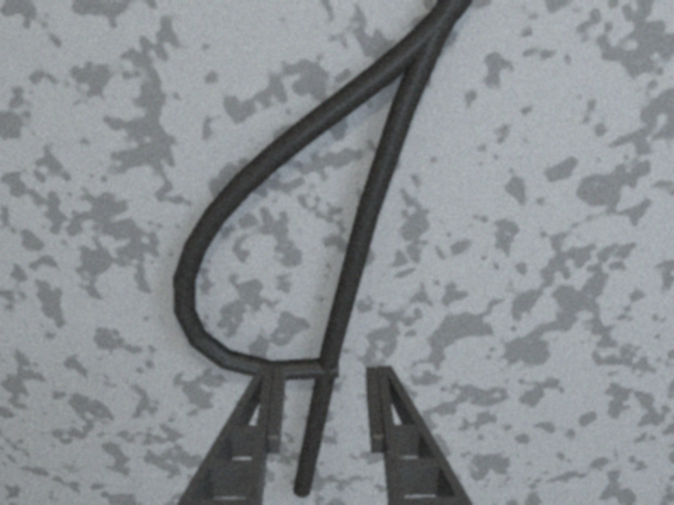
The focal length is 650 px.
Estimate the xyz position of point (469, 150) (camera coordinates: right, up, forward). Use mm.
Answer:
(35, 26, 168)

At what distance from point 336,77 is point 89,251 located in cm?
8.7

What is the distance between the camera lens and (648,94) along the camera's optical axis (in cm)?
15.9

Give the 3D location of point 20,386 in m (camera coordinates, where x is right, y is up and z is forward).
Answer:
(-0.102, -0.043, 0.211)

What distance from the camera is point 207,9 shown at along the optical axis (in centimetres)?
15.3

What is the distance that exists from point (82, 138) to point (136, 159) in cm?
1.5

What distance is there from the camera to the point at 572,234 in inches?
7.04

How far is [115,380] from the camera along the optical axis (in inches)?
8.23

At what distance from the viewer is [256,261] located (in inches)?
7.32

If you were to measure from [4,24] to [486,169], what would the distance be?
124 millimetres

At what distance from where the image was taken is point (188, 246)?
17.8 centimetres

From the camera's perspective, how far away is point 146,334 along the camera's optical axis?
200 mm

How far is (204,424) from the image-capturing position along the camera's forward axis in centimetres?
21.7

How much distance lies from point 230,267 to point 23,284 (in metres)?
0.062

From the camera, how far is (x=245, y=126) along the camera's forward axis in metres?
0.167

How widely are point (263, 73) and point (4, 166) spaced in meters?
0.075

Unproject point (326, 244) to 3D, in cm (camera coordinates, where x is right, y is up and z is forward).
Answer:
(-0.3, 0.2, 18.3)
